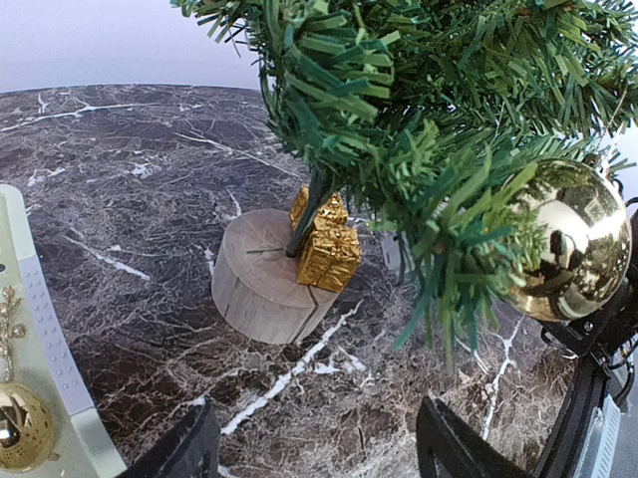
Measured in the wrist cam image, the tree @ column 435, row 89's vertical distance from the end effector's aim line is 0.093m up.
For alignment with the stump @ column 260, row 299, the direction of travel is left.
The separation between the fingertips and the gold gift box @ column 331, row 258 measures 0.129m.
The lateral correction needed for the tree @ column 435, row 89 is to the right.
The forward distance from the fingertips along the tool axis to the stump @ column 260, row 299 is 0.114m.
The depth of the tree @ column 435, row 89 is 0.130m.
